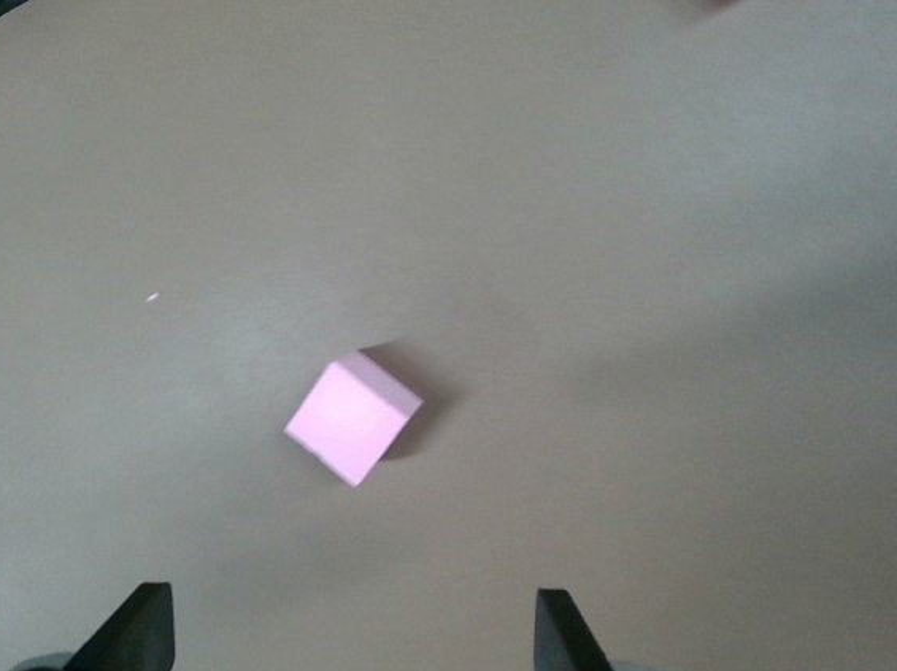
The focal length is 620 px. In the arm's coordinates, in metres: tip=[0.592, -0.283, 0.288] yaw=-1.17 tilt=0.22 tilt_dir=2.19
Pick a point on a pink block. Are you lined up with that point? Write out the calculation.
Pink block: pixel (359, 408)
Spot straight below the gripper: (467, 418)
Gap right in the picture ~ -0.063 m
Gap up in the picture ~ 0.017 m
Picture right, in the arm's axes = (cos(yaw), sin(yaw)) = (cos(-1.17), sin(-1.17)) = (0.390, -0.921)
Picture up, in the arm's axes = (-sin(yaw), cos(yaw)) = (0.921, 0.390)
Move = gap right * picture right + gap up * picture up = -0.063 * (0.390, -0.921) + 0.017 * (0.921, 0.390) = (-0.009, 0.065) m
Target = tip + move = (0.592, -0.283) + (-0.009, 0.065) = (0.583, -0.218) m
Length of the move = sqrt((-0.009)**2 + 0.065**2) = 0.066 m
Lined up (within 0.02 m)? 0.066 >= 0.02, so no
